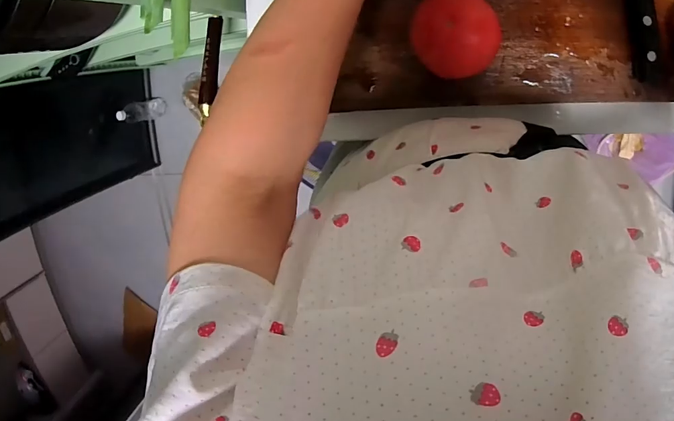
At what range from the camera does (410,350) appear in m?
0.151

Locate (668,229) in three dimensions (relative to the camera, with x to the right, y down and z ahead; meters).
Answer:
(0.178, 0.017, 0.173)

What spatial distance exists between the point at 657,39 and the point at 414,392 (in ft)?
1.282

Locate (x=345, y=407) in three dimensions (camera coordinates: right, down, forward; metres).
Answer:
(-0.001, 0.072, 0.139)

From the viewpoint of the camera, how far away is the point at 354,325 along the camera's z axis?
6.46 inches

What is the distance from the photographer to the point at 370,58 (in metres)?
0.400

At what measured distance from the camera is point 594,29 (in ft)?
1.043

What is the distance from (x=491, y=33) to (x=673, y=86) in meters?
0.216

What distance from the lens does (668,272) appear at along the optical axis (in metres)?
0.146

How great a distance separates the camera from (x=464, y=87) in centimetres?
38.1

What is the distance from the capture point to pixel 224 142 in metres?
0.222

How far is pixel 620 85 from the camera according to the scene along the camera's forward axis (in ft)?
1.075

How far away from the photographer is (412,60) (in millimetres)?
388

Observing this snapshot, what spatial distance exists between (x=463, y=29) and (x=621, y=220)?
0.216 meters

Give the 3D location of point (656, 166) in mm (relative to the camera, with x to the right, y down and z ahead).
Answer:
(991, -112, 1012)
